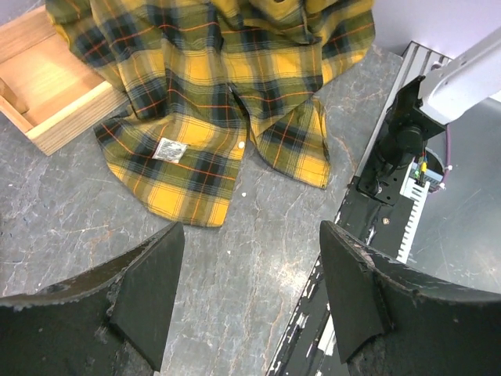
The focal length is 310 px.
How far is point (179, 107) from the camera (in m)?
0.491
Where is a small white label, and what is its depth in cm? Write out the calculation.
Pixel: (171, 150)
Opposite edges: (157, 148), (181, 155)
Span in the image = sqrt((181 - 157)^2 + (155 - 148)^2) = 25 px
Physical span ≈ 4.0 cm
Depth = focal length * physical span / span in the image = 310 * 4.0 / 25 = 49.6 cm
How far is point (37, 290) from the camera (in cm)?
41.9
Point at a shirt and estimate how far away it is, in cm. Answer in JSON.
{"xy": [214, 74], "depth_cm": 49.8}
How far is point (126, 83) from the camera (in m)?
0.491
